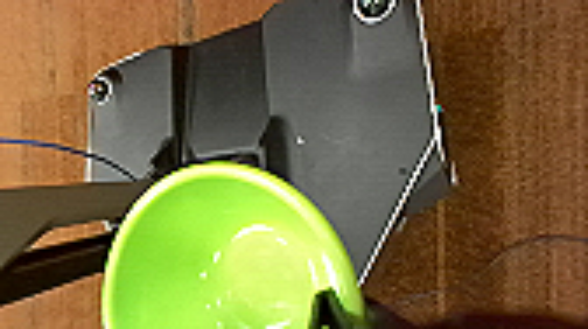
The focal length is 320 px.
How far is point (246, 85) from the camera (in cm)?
52.9
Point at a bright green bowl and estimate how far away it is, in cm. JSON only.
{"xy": [229, 253], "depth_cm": 17.6}
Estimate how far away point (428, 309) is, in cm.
67.9
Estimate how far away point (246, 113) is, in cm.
51.8
